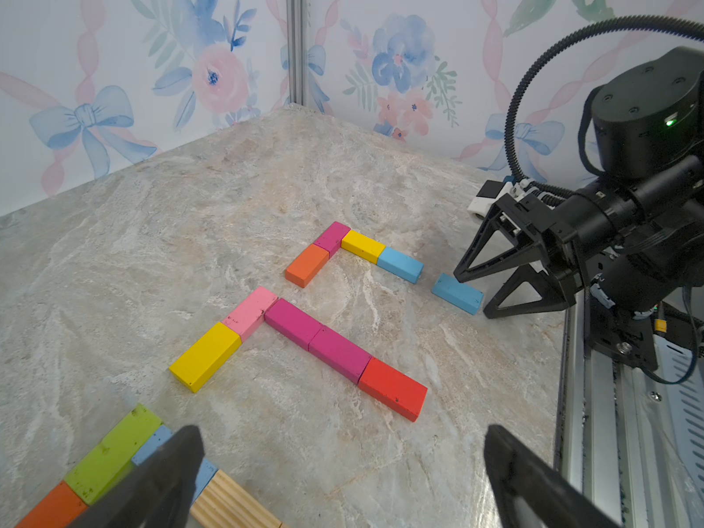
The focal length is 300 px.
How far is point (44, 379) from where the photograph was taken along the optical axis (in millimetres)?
263

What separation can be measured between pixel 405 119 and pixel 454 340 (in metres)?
0.556

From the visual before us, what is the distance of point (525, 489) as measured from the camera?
74 mm

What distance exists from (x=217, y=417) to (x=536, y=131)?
706mm

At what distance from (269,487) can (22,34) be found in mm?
589

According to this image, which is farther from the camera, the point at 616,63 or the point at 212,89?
the point at 212,89

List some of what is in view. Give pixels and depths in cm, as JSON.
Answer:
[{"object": "loose blue block", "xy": [454, 291], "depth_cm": 37.4}]

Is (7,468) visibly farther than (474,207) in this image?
No

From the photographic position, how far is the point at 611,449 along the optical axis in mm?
281

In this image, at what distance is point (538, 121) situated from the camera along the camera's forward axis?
0.595 m

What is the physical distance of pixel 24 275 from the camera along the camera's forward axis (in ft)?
1.100

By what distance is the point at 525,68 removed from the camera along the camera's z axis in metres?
0.563

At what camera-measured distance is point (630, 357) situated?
13.42 inches

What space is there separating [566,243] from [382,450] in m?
0.233

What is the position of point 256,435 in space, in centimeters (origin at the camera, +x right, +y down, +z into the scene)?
(-8.3, 13.9, 25.2)

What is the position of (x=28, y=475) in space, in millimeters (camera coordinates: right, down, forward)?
(-246, 151, 216)

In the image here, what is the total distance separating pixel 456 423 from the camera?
27.8 cm

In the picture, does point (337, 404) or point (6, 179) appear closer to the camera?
point (337, 404)
